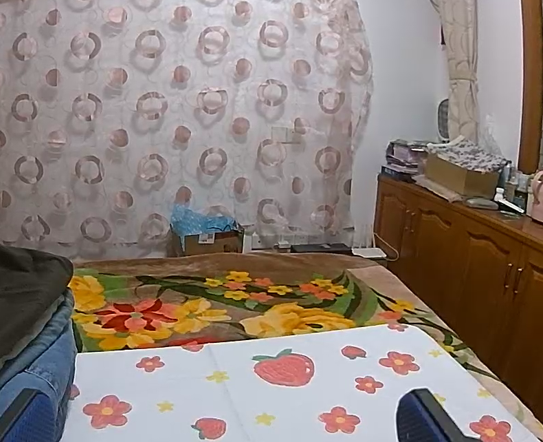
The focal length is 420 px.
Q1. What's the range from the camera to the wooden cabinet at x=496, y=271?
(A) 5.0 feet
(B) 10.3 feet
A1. A

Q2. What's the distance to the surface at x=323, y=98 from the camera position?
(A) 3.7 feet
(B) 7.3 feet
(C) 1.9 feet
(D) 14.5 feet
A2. B

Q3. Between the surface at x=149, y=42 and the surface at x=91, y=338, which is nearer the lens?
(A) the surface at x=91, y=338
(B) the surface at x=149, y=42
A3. A

